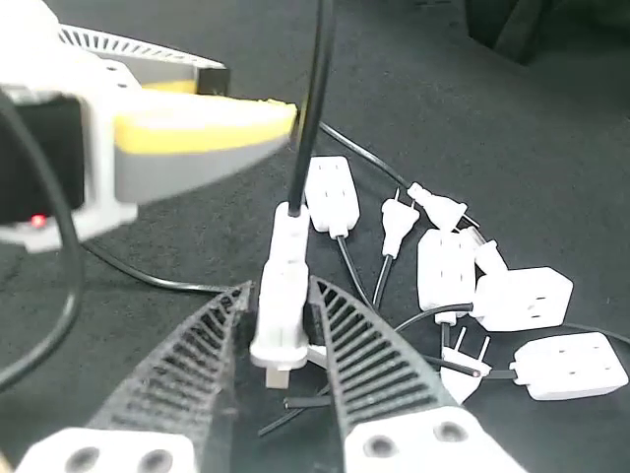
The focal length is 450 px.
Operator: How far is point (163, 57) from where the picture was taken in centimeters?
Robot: ~16.6 cm
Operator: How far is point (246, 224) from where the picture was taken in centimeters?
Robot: ~29.2 cm
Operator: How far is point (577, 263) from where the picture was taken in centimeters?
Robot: ~29.9 cm
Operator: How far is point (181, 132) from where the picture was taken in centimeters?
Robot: ~11.8 cm
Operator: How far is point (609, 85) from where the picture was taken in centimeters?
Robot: ~42.8 cm
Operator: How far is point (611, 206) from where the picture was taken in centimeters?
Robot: ~33.3 cm
